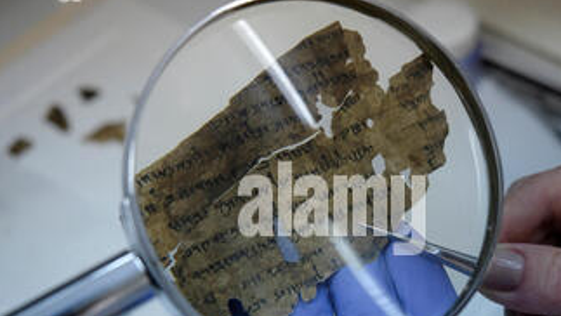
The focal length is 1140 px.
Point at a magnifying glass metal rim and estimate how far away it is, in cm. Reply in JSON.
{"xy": [431, 52], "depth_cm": 32.6}
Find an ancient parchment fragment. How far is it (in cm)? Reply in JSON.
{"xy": [310, 148], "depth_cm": 32.1}
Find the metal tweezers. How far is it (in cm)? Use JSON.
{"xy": [436, 252], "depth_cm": 32.9}
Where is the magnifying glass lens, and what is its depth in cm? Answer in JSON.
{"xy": [310, 179], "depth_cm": 31.9}
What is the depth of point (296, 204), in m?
0.32
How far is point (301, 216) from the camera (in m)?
0.32
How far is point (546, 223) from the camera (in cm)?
39.9
